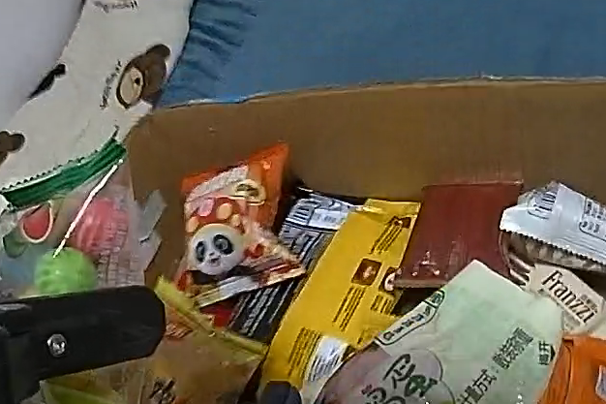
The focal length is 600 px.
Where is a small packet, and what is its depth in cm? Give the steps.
Pixel: (558, 227)
Endpoints: (571, 267), (584, 196)
Size in pixels = √((584 - 571)² + (267 - 196)²) = 72 px
Actual size ≈ 3.9 cm
Depth = focal length · actual size / size in pixels = 600 · 3.9 / 72 = 32.5 cm
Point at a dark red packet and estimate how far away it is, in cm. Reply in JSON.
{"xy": [461, 213], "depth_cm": 35.6}
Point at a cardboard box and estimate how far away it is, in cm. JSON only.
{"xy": [590, 135], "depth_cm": 34.1}
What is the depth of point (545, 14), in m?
1.01
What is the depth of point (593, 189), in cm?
36.8
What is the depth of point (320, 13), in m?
1.18
